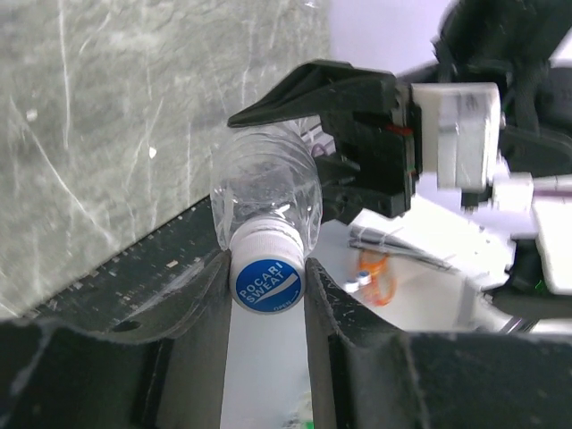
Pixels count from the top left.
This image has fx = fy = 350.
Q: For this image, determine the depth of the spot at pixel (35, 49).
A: Depth: 25.1 centimetres.
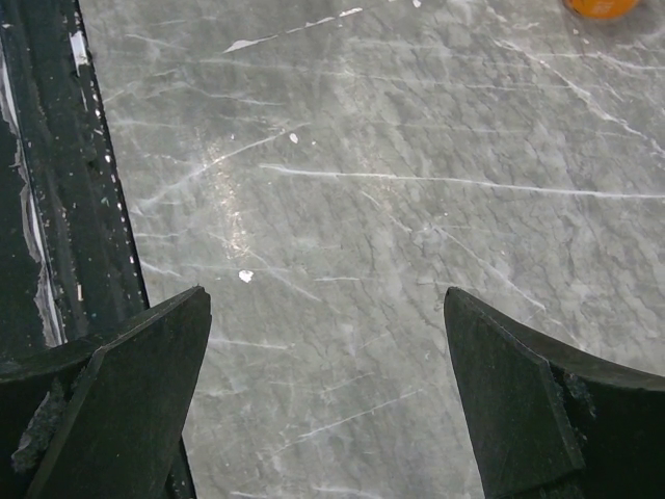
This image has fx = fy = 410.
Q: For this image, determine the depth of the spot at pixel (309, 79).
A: Depth: 30.8 centimetres.
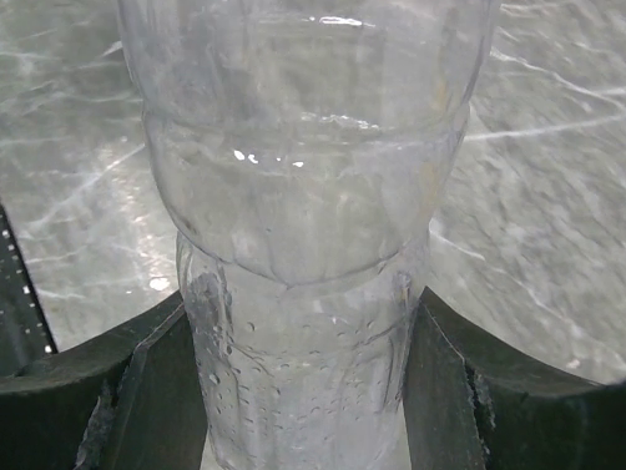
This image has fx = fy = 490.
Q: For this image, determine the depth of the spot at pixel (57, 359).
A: Depth: 8.5 centimetres.
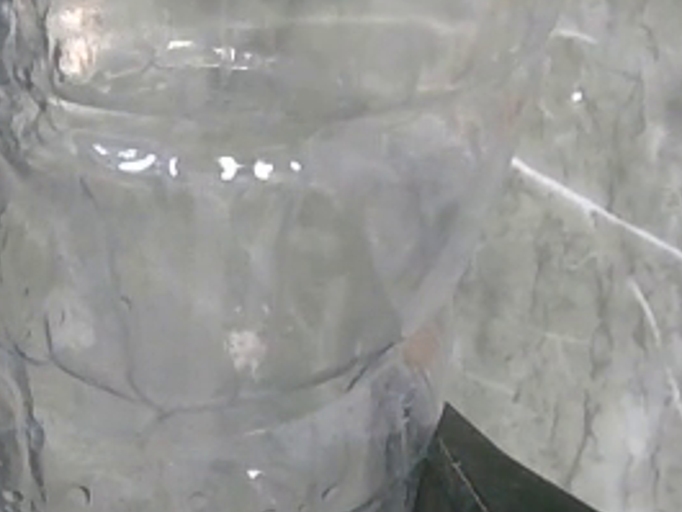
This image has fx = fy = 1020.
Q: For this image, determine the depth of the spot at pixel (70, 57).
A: Depth: 9.8 centimetres.
